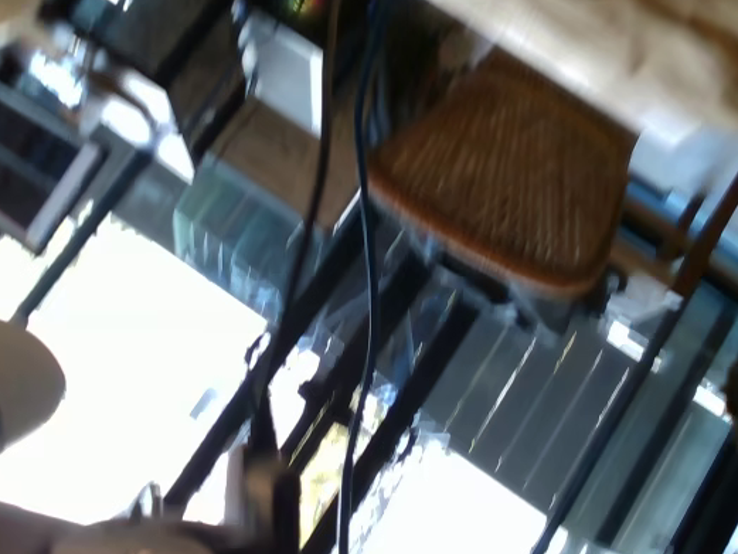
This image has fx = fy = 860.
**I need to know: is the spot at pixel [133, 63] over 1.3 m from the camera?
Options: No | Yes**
Yes

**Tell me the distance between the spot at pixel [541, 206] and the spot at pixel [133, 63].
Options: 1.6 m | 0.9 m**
0.9 m

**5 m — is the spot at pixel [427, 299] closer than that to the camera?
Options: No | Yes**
Yes

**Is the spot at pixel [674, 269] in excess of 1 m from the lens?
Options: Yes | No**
Yes

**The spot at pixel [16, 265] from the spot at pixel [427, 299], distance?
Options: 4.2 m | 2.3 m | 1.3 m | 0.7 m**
1.3 m

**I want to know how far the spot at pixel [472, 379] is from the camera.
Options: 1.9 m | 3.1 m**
3.1 m

